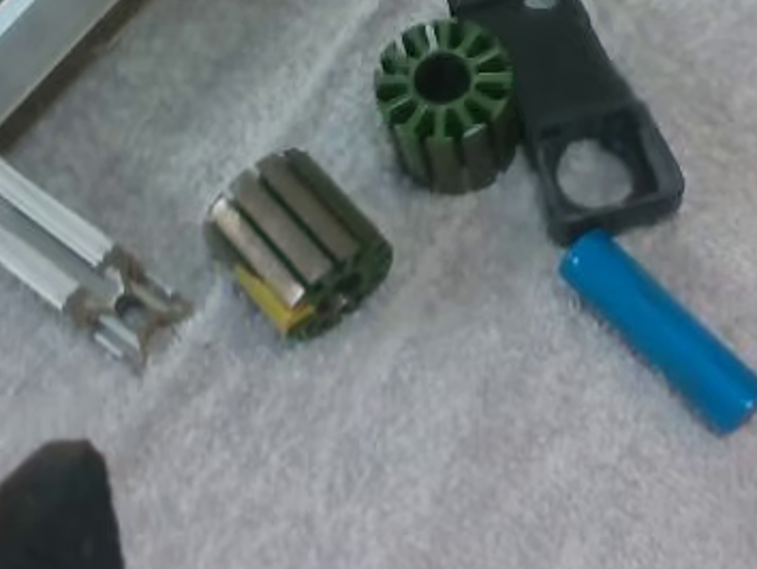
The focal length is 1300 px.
* **the loose blue cylinder located at (661, 328) grasp width (mm):** 18
* **the loose blue cylinder located at (661, 328) maximum length (mm):** 66
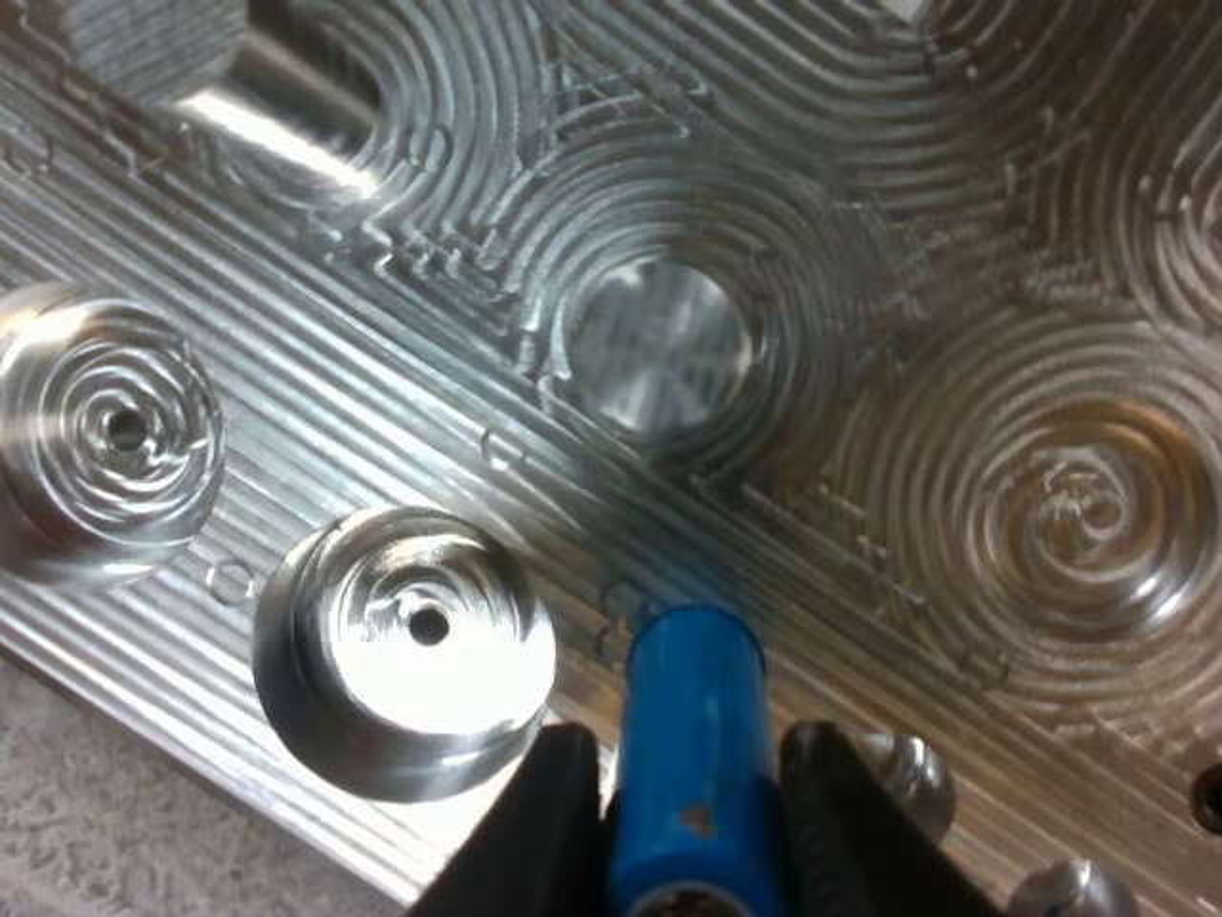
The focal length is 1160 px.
* **the pocket located at (405, 650) grasp width (mm):** 41
